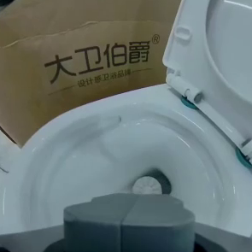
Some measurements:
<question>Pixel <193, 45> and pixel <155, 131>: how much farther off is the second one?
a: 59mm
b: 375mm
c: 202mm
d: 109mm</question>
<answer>d</answer>
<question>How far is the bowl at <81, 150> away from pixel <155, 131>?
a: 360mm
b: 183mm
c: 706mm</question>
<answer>b</answer>
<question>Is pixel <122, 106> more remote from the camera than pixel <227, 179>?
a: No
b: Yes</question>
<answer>b</answer>
